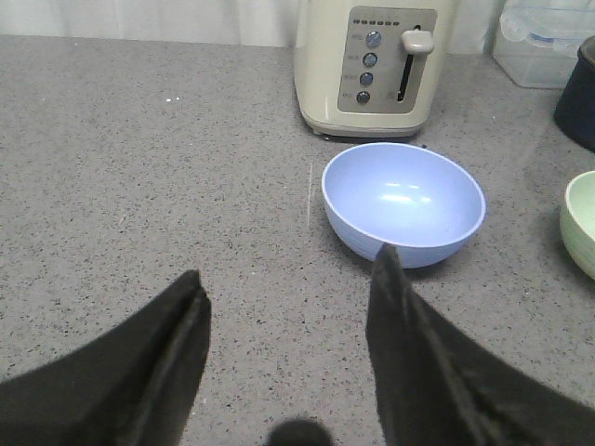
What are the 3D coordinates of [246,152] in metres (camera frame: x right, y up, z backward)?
(-0.056, 0.054, -0.500)

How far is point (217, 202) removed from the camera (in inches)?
17.21

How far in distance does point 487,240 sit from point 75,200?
0.382m

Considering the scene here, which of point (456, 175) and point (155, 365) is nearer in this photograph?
point (155, 365)

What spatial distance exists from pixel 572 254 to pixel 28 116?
1.887 feet

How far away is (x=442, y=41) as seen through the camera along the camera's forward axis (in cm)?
44.7

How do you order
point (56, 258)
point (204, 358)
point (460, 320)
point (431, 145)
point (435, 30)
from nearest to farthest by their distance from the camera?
point (204, 358), point (460, 320), point (56, 258), point (435, 30), point (431, 145)

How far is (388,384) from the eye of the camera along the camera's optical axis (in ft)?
0.339

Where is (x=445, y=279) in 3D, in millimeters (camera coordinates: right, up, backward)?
(123, -64, -382)

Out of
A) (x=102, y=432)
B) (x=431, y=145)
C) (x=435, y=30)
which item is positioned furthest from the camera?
(x=431, y=145)

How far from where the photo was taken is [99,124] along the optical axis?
1.725 feet

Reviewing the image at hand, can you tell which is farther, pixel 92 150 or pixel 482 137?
pixel 482 137

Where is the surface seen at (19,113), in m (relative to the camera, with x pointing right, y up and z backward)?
(-0.324, 0.103, -0.533)

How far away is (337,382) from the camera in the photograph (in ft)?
1.010

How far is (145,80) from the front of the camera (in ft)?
2.002

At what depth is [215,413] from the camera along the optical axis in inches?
11.32

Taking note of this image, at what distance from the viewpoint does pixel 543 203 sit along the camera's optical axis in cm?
46.5

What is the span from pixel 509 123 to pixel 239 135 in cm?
33.9

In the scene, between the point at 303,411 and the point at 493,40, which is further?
the point at 493,40

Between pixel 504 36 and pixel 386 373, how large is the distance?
0.690 m

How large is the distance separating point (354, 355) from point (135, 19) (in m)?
0.596

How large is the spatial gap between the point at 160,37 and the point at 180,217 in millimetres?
405

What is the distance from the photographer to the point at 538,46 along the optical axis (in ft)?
2.009
